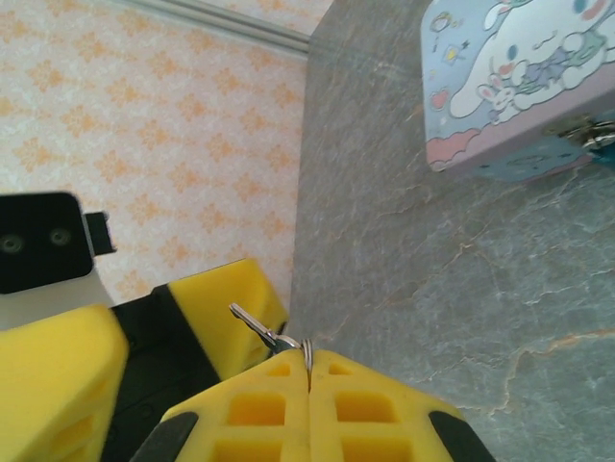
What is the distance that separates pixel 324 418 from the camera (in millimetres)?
63

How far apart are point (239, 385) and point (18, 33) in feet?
2.73

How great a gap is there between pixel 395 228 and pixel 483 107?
0.21 meters

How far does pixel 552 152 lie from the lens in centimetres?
21.0

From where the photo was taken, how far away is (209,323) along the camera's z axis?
0.16 m

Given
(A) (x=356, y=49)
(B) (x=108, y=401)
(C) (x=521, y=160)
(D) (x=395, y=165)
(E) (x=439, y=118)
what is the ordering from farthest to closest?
(A) (x=356, y=49)
(D) (x=395, y=165)
(E) (x=439, y=118)
(C) (x=521, y=160)
(B) (x=108, y=401)

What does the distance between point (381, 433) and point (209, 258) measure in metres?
0.70

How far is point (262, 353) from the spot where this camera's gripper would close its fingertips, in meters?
0.07

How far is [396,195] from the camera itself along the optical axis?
418 mm

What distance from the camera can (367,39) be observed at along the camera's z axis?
526mm

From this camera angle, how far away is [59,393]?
0.09 m

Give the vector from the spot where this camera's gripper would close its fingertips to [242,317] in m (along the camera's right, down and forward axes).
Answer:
(-0.027, -0.001, 0.051)

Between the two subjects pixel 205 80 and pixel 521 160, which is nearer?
pixel 521 160

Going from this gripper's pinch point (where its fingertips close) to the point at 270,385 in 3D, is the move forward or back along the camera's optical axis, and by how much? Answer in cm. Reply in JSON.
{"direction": "back", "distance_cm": 2.0}

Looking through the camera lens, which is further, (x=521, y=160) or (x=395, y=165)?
(x=395, y=165)

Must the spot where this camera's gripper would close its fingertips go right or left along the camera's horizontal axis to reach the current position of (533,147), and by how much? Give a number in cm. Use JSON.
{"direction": "right", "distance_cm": 12.1}

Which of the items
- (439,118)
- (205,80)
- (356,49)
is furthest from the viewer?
(205,80)

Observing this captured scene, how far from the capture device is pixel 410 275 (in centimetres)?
37.9

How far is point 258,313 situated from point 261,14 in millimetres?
773

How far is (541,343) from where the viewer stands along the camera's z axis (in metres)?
0.24

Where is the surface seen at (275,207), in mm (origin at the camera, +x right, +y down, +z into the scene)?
(-75, -42, 780)

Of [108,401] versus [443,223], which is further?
[443,223]

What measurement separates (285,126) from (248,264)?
699 millimetres

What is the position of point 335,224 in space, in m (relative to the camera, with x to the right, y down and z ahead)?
(0.036, -0.005, 0.560)

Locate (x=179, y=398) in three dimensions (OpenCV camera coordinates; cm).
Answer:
(-5.9, 7.6, 16.5)

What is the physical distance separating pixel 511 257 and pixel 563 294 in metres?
0.04

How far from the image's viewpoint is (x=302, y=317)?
2.132ft
